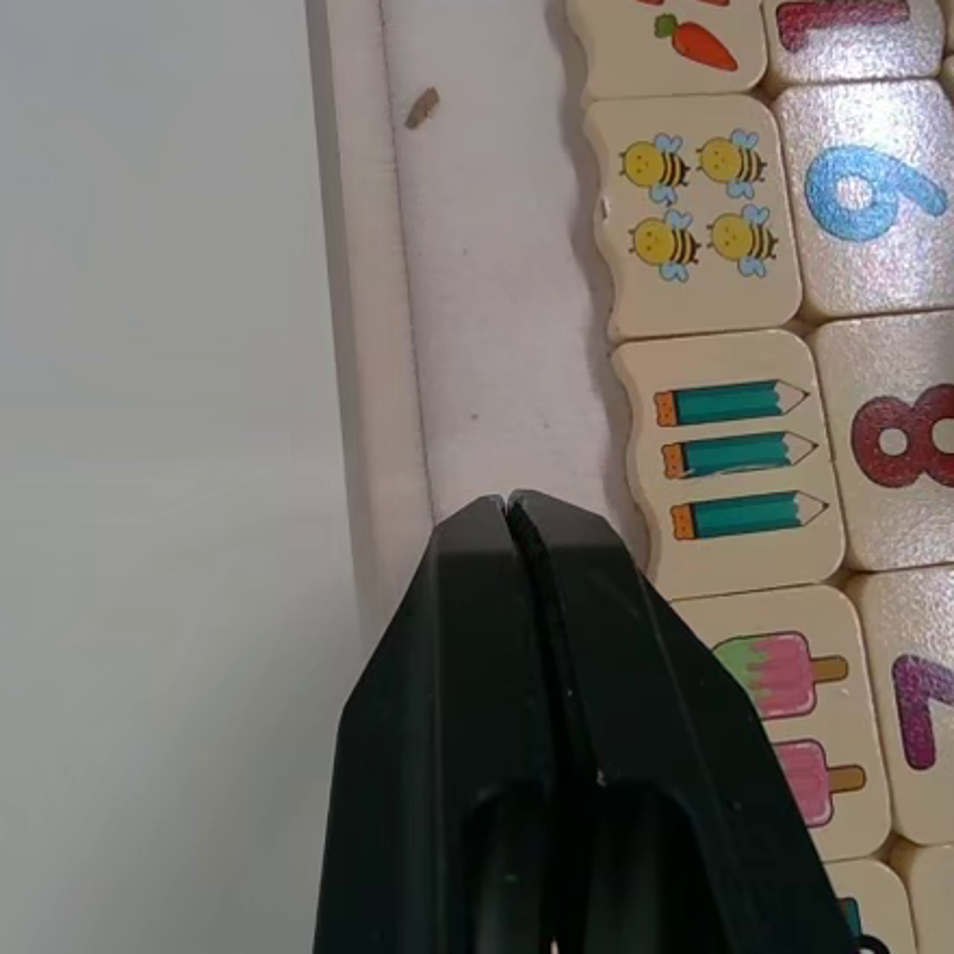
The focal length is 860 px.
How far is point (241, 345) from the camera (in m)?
0.120
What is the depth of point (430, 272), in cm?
12.2
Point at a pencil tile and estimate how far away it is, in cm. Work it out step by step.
Position in the image: (733, 452)
Edges: (713, 336), (748, 591)
Size in the image = sqrt((748 - 713)^2 + (591 - 336)^2) = 257 px
Actual size ≈ 3.5 cm
Distance = focal length * actual size / size in the image = 860 * 3.5 / 257 = 11.7 cm
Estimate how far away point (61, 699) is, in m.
0.112
